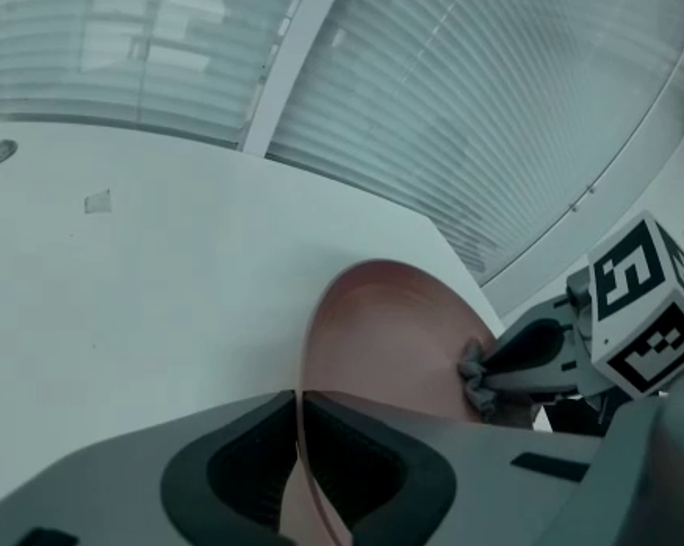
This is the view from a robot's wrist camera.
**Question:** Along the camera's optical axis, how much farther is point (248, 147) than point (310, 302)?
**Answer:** 3.9 in.

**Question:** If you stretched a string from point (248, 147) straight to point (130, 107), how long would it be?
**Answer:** 6.4 in.

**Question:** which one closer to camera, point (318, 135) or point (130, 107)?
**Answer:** Point (130, 107).

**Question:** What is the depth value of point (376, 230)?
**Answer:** 12.3 in.

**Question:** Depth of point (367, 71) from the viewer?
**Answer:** 10.5 in.

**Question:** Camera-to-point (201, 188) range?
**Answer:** 7.3 in.

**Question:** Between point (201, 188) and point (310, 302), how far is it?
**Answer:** 5.7 in.

